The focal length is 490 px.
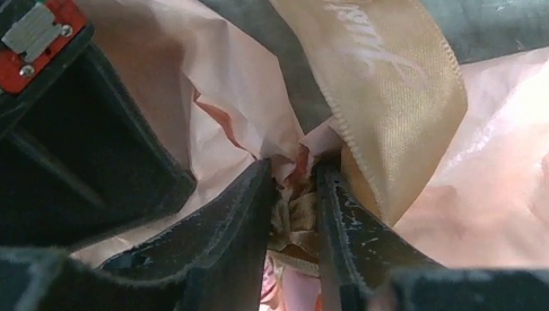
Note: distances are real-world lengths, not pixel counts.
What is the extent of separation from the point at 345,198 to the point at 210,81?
0.202ft

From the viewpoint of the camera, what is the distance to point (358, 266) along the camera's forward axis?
75 millimetres

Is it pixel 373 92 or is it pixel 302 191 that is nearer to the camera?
pixel 373 92

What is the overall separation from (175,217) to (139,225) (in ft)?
0.052

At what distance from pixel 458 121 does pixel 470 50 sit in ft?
0.099

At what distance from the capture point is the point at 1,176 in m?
0.112

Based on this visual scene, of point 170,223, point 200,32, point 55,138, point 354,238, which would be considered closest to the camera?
point 354,238

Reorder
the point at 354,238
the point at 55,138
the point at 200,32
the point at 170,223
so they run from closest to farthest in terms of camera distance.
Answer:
the point at 354,238, the point at 55,138, the point at 200,32, the point at 170,223

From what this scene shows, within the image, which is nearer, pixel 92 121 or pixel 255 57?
pixel 92 121

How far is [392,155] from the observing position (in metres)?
0.124

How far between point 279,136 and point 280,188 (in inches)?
0.67

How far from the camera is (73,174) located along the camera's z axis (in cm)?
12.6

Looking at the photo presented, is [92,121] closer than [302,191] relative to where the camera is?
Yes

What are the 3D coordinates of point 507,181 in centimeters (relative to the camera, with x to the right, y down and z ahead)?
(7.4, 0.8, 14.9)

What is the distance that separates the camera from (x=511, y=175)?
0.148m

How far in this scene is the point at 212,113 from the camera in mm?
156

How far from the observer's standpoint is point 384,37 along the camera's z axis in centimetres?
12.9

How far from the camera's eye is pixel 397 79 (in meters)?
0.125

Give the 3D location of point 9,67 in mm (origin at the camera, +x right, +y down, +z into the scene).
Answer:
(-46, -16, 88)

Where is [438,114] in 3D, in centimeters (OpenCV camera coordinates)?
(4.5, -1.1, 12.8)

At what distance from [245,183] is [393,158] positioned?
3.8cm

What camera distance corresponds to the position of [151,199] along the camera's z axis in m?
0.156

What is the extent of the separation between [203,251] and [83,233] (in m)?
0.068
